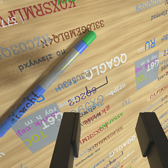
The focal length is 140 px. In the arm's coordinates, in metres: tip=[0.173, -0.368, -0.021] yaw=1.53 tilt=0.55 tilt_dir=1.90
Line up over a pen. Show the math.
Pen: at (42, 86)
Going straight down, the gripper lands at: (71, 84)
Gap right in the picture ≈ -0.032 m
Gap up in the picture ≈ 0.008 m
Picture right, in the arm's axes = (cos(yaw), sin(yaw)) = (cos(1.53), sin(1.53)) = (0.041, 0.999)
Picture up, in the arm's axes = (-sin(yaw), cos(yaw)) = (-0.999, 0.041)
Move = gap right × picture right + gap up × picture up = -0.032 × (0.041, 0.999) + 0.008 × (-0.999, 0.041) = (-0.009, -0.032) m
Target = tip + move = (0.173, -0.368) + (-0.009, -0.032) = (0.164, -0.400) m
Distance to move = √((-0.009)² + (-0.032)²) = 0.033 m
Lined up before moving (within 0.02 m)? 0.033 ≥ 0.02, so no
